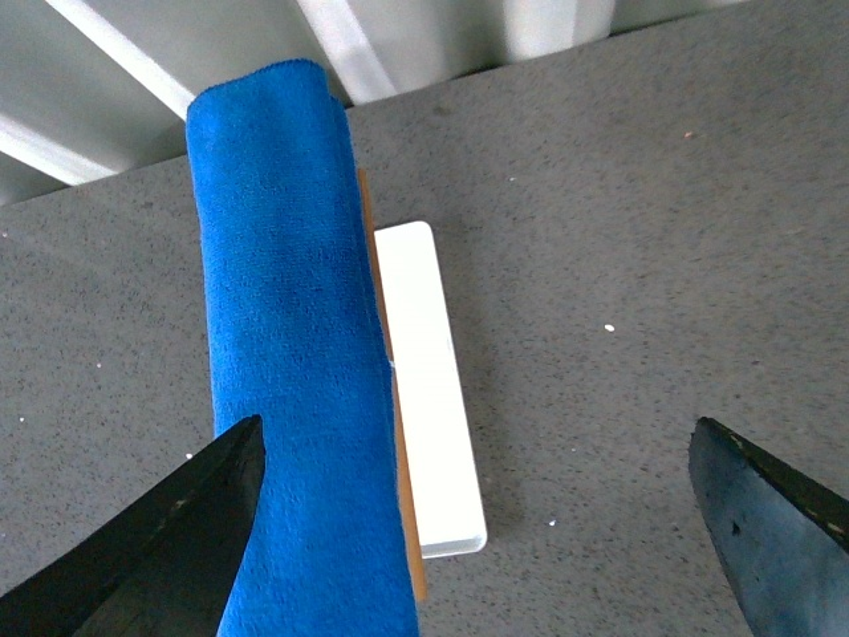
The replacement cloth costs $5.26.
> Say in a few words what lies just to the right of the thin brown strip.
a white rectangular object
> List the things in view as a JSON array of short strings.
["blue cloth", "thin brown strip", "white rectangular object", "speckled grey surface", "ridged grey wall", "dark gripper fingers"]
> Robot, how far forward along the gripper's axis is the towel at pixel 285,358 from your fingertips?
12.6 cm.
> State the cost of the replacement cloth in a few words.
$5.26
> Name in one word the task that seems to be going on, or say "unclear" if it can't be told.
unclear
